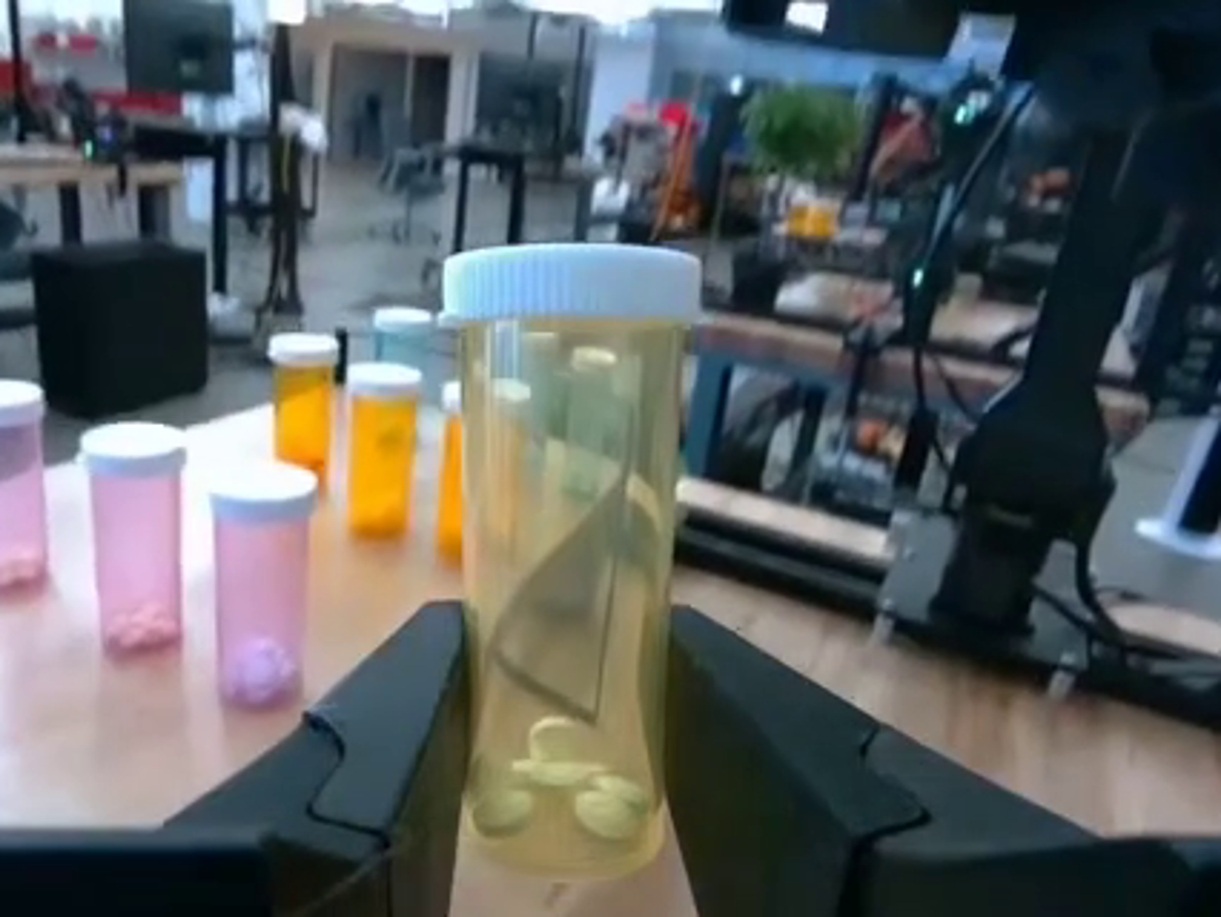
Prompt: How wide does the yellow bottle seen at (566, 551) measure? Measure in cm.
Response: About 2.2 cm across.

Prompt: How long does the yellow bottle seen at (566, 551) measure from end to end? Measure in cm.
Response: Around 6.4 cm long.

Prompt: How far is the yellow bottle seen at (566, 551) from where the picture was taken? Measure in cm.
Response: I'd estimate 9.4 cm.

